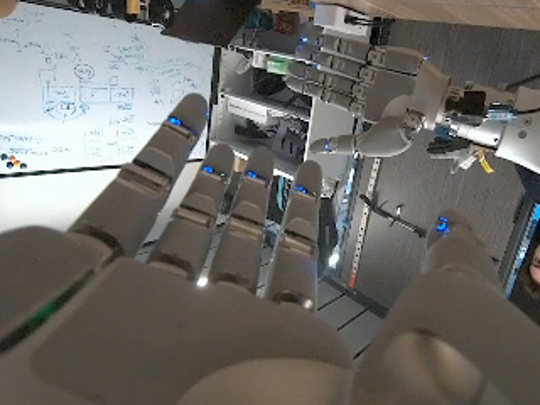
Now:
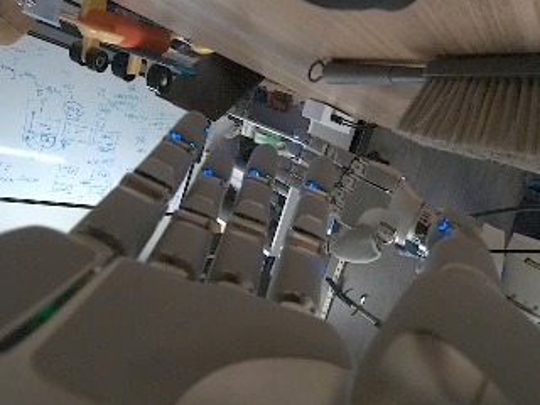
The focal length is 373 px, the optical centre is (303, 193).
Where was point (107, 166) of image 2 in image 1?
[129, 123]
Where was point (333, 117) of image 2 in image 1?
[347, 18]
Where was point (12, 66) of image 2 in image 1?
[16, 38]
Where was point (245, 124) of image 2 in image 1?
[255, 54]
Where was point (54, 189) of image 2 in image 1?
[86, 155]
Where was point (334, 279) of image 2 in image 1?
[368, 194]
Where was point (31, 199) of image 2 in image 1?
[67, 168]
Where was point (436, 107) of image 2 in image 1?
out of view
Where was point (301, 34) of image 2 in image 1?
out of view
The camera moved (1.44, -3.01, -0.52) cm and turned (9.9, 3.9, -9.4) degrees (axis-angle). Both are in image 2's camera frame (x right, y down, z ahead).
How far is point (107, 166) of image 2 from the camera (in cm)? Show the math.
Same point in image 1: (129, 123)
Lens distortion: small, but non-square pixels can throw off triangulation
Depth ≈ 212.5 cm
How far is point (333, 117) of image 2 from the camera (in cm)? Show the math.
Same point in image 1: (347, 18)
Lens distortion: small, but non-square pixels can throw off triangulation
Depth ≈ 99.4 cm
